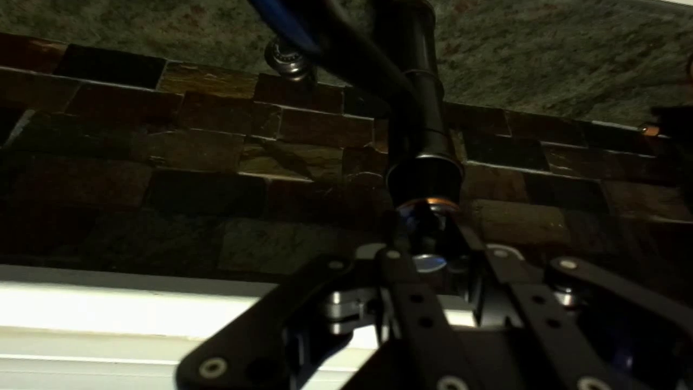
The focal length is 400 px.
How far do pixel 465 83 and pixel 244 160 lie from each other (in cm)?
26.6

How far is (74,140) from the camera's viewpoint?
0.360 m

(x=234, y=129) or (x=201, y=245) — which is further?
(x=234, y=129)

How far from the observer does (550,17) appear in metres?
0.392

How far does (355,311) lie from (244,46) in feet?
1.237

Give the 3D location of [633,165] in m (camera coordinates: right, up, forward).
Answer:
(0.338, 0.037, 0.472)

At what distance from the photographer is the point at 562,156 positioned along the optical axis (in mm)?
459

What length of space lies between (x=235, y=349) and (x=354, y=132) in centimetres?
35.5

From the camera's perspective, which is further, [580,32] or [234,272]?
[580,32]

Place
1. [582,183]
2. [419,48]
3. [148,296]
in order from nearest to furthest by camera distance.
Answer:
1. [148,296]
2. [419,48]
3. [582,183]

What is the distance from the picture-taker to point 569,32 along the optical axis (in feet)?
1.329

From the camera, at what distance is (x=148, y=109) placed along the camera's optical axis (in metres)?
0.395

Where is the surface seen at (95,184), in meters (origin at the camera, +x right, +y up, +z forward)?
(-0.216, 0.010, 0.338)

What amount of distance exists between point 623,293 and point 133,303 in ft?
0.961

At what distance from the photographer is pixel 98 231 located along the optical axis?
31.5 centimetres

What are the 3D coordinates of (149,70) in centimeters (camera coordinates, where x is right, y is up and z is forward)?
(-21.4, 13.5, 42.4)

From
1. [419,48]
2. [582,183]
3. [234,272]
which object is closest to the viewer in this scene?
[234,272]

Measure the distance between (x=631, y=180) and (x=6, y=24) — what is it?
2.273ft

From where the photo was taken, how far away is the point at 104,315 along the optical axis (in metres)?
0.304

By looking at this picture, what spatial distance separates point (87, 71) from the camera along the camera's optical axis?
40.8 cm

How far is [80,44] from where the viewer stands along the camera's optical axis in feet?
1.389

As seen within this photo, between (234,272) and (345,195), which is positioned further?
(345,195)

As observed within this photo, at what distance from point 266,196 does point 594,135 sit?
0.407 m
